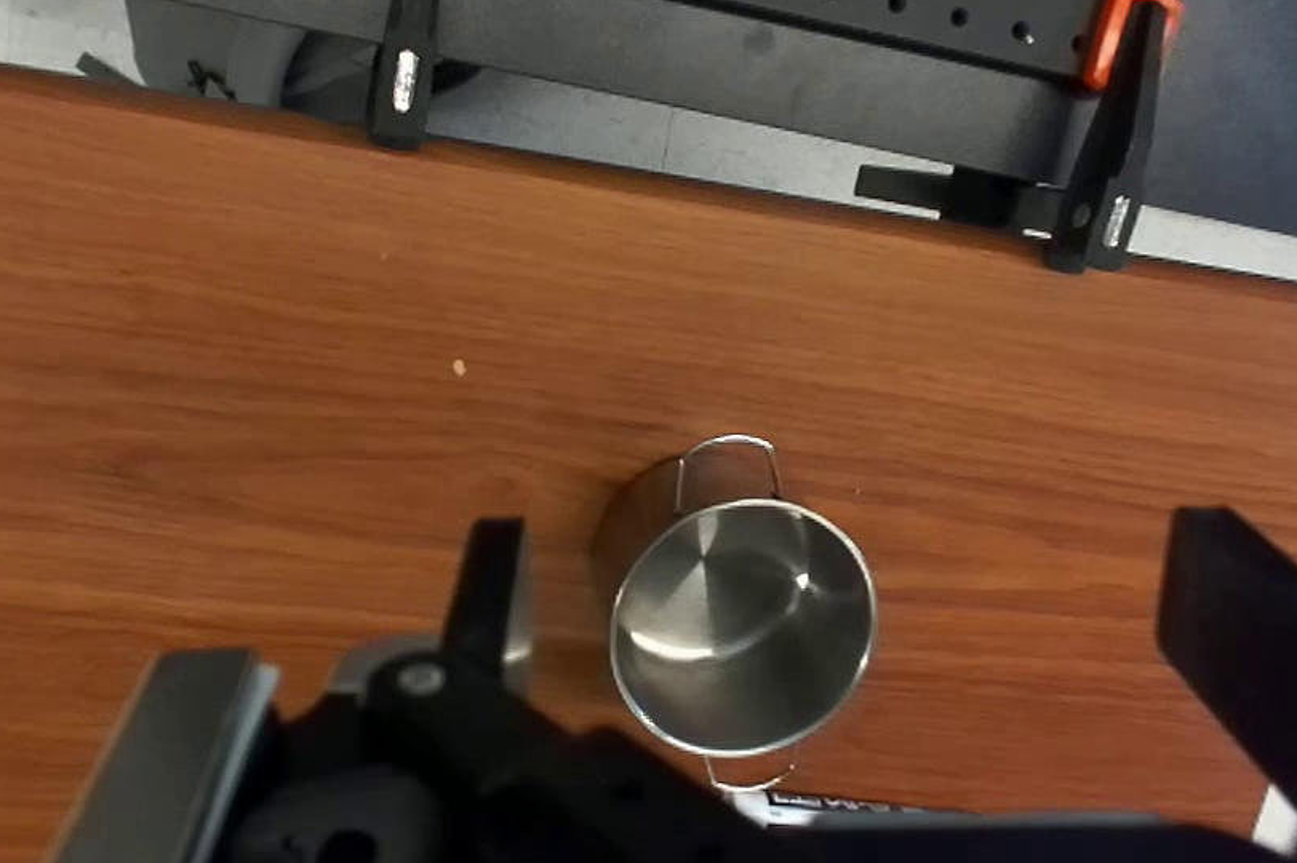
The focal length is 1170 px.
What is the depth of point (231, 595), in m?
0.45
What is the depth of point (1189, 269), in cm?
48.7
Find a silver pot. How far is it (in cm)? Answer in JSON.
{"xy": [736, 582], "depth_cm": 47.9}
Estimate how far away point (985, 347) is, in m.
0.47
